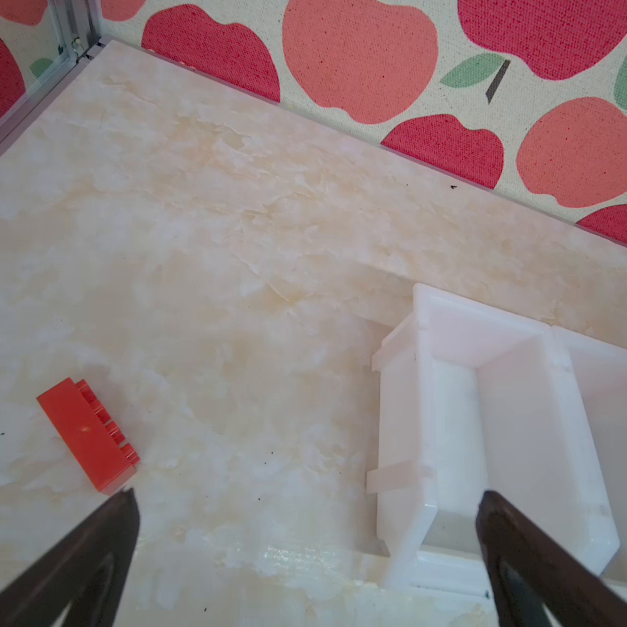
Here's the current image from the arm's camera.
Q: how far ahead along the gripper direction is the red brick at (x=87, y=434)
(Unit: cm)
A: roughly 9.0 cm
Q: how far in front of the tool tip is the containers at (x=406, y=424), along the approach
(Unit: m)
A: roughly 0.113 m
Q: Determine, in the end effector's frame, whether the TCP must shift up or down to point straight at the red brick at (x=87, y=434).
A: down
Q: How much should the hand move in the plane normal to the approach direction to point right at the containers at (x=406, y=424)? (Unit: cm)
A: 6.8 cm right, 8.1 cm down
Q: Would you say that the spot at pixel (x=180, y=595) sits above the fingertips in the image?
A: no
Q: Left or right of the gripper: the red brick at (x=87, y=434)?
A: left
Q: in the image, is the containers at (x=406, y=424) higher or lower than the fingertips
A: higher
